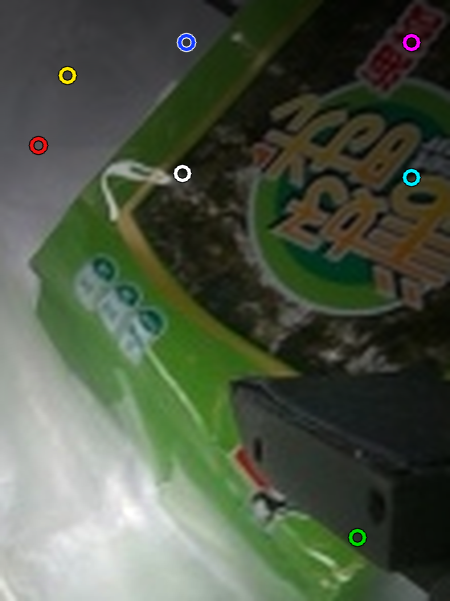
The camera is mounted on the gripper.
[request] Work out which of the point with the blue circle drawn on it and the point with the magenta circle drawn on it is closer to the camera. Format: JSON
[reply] {"result": "point with the magenta circle drawn on it"}
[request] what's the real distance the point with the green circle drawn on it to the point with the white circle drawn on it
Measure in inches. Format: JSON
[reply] {"result_in": 4.9}
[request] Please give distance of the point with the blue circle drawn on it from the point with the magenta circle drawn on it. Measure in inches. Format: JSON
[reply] {"result_in": 2.9}
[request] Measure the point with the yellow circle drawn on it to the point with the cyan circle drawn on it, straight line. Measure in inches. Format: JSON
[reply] {"result_in": 4.7}
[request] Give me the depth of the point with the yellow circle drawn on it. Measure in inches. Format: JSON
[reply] {"result_in": 9.8}
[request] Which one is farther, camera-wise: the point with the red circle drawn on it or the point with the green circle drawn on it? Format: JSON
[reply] {"result": "point with the red circle drawn on it"}
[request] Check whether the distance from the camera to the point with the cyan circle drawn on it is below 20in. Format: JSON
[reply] {"result": true}
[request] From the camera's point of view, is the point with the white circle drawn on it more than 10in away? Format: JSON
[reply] {"result": false}
